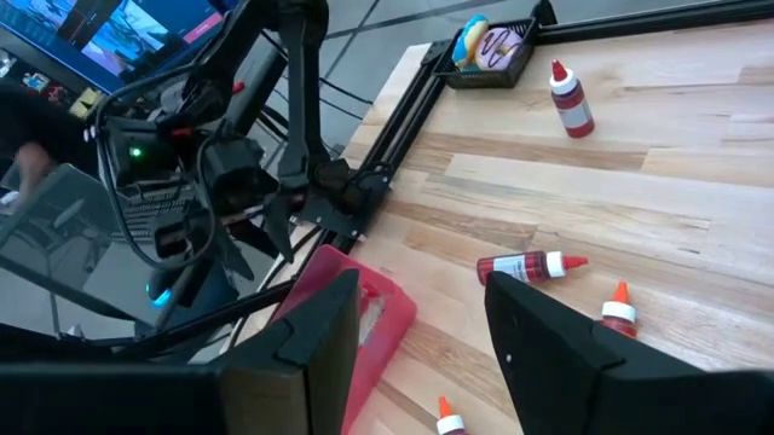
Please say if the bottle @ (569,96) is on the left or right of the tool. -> Should be right.
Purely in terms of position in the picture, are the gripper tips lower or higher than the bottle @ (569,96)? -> The gripper tips are lower in the picture.
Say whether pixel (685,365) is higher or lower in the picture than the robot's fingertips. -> Pixel (685,365) is lower in the picture.
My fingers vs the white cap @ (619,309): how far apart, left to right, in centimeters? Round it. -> It's 21 cm right.
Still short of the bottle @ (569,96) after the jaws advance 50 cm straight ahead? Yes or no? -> No
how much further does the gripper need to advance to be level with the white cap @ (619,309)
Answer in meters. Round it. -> Approximately 0.22 m.
